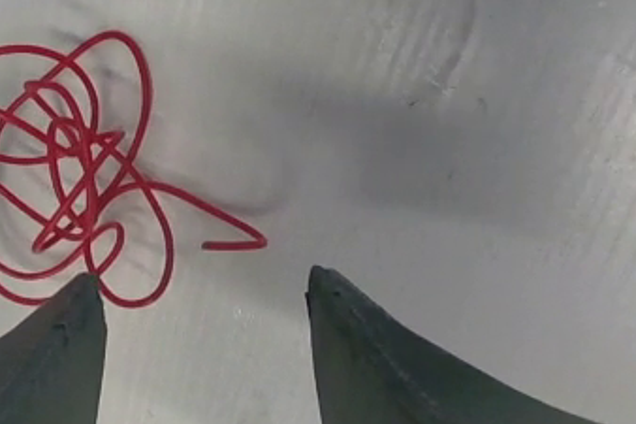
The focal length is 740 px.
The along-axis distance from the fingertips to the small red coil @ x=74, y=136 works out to 5 centimeters.
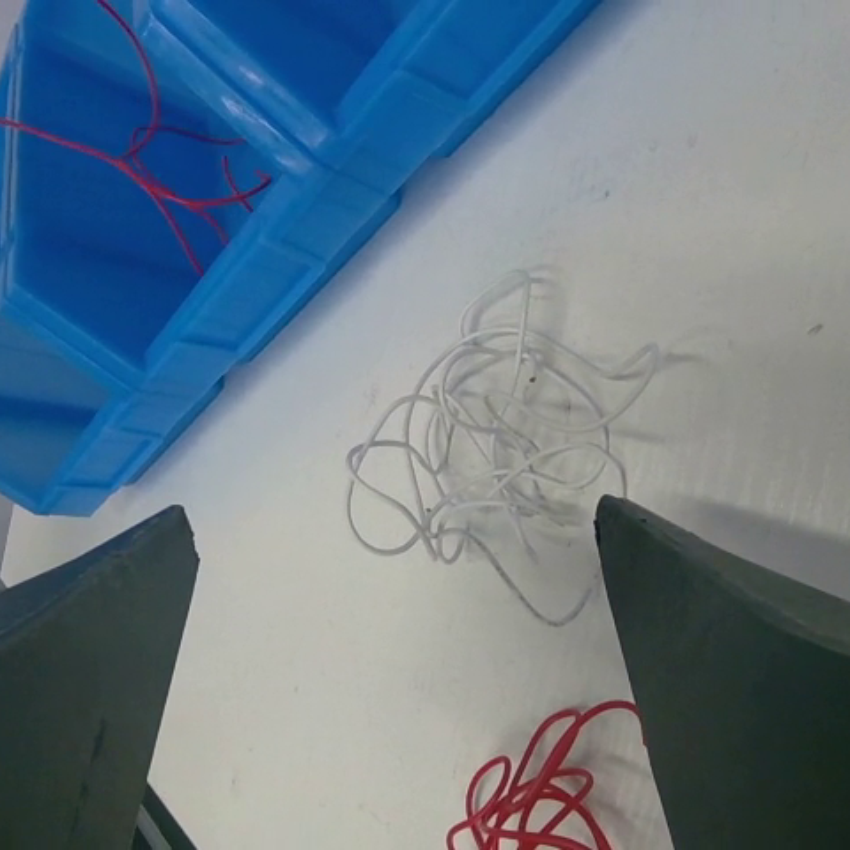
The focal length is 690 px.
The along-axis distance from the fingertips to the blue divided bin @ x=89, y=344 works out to 15 centimeters.
